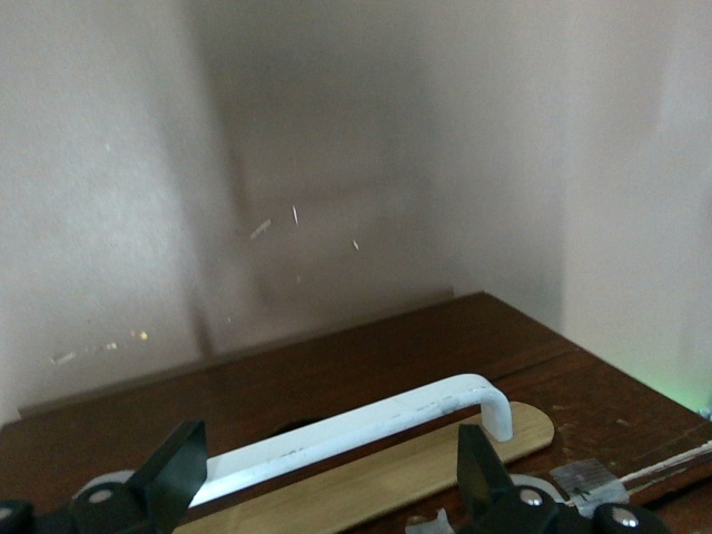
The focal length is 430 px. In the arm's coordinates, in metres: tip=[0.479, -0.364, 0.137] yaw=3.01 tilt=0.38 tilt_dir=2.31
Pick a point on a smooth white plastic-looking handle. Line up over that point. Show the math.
Smooth white plastic-looking handle: pixel (367, 428)
Where the gripper would land: (332, 434)
Offset right in the image: about 0.013 m
Offset up in the image: about 0.004 m
Image right, in the arm's axes = (cos(yaw), sin(yaw)) = (cos(3.01), sin(3.01)) = (-0.991, 0.131)
Image up, in the arm's axes = (-sin(yaw), cos(yaw)) = (-0.131, -0.991)
Move = offset right * image right + offset up * image up = 0.013 * (-0.991, 0.131) + 0.004 * (-0.131, -0.991) = (-0.013, -0.002) m
New position = tip + move = (0.479, -0.364) + (-0.013, -0.002) = (0.466, -0.366) m
Distance to move = sqrt((-0.013)^2 + (-0.002)^2) = 0.013 m
Lined up already (within 0.02 m)? 0.013 < 0.02, so yes
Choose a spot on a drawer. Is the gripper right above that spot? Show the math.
Drawer: pixel (367, 484)
Where the gripper would land: (332, 434)
Offset right in the image: about 0.014 m
Offset up in the image: about -0.031 m
Image right, in the arm's axes = (cos(yaw), sin(yaw)) = (cos(3.01), sin(3.01)) = (-0.991, 0.131)
Image up, in the arm's axes = (-sin(yaw), cos(yaw)) = (-0.131, -0.991)
Move = offset right * image right + offset up * image up = 0.014 * (-0.991, 0.131) + (-0.031) * (-0.131, -0.991) = (-0.010, 0.033) m
New position = tip + move = (0.479, -0.364) + (-0.010, 0.033) = (0.469, -0.331) m
Distance to move = sqrt((-0.010)^2 + 0.033^2) = 0.034 m
Lined up (within 0.02 m)? 0.034 >= 0.02, so no
